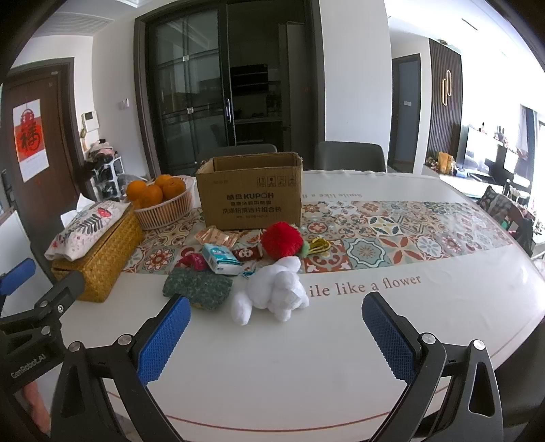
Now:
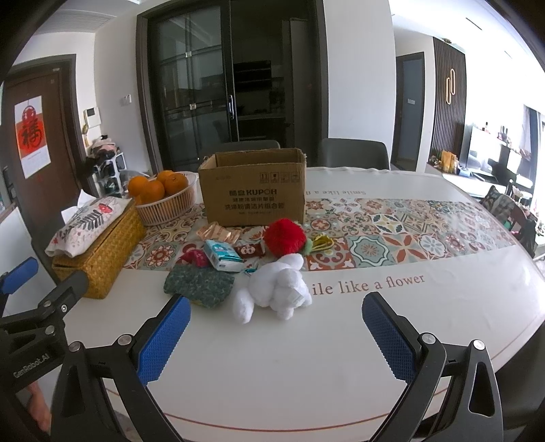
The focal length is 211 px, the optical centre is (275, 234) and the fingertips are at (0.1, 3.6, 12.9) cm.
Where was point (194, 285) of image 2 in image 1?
[192, 288]
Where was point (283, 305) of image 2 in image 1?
[281, 307]
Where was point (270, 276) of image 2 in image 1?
[268, 278]
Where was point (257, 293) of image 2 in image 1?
[254, 295]
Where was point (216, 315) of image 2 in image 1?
[215, 317]
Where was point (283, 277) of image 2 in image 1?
[280, 279]
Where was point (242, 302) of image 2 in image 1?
[240, 304]
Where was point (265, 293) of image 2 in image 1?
[263, 295]
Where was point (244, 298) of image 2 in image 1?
[242, 300]
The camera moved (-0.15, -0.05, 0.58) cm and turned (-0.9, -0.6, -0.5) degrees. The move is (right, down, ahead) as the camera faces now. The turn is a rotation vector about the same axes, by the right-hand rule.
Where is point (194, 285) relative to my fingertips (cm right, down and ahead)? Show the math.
Same point in image 1: (192, 288)
Lens distortion: small
Without the rotation = (192, 288) rotated by (0.9, 0.6, 0.5) degrees = (194, 284)
Parallax in y = 284 - 285 = -1 px, too small to triangulate
Estimated depth: about 32.0 cm
Right of the camera: about -13.3 cm
Down from the camera: about 8.4 cm
Offset = (right, down, depth) - fingertips = (-13.3, 8.4, 32.0) - (0.1, 3.6, 12.9) = (-13.4, 4.8, 19.1) cm
Between the fingers? no
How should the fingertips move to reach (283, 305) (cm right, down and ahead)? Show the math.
Same point in image 1: (281, 307)
Lens distortion: small
Without the rotation = (281, 307) rotated by (0.9, 0.6, 0.5) degrees = (283, 303)
Parallax in y = 303 - 305 = -2 px, too small to triangulate
Estimated depth: about 28.0 cm
Right of the camera: about 1.1 cm
Down from the camera: about 9.9 cm
Offset = (right, down, depth) - fingertips = (1.1, 9.9, 28.0) - (0.1, 3.6, 12.9) = (1.0, 6.3, 15.1) cm
Between the fingers? no
